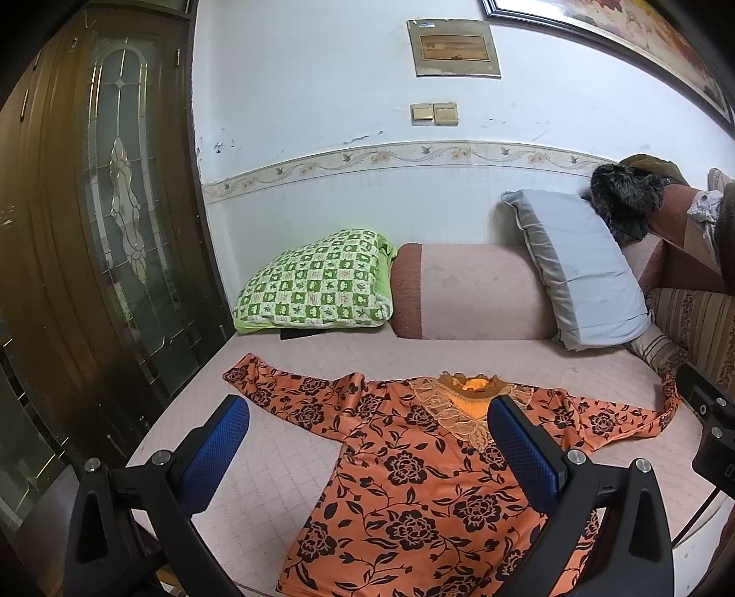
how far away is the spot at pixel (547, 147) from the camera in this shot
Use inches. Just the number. 29.1
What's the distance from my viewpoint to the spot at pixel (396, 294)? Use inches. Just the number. 33.7
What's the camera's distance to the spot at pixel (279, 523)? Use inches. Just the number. 13.6
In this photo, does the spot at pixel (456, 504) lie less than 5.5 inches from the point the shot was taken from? no
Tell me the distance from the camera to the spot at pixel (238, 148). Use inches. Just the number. 39.4
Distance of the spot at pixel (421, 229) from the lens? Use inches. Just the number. 39.8
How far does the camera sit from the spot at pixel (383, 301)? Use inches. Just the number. 32.0
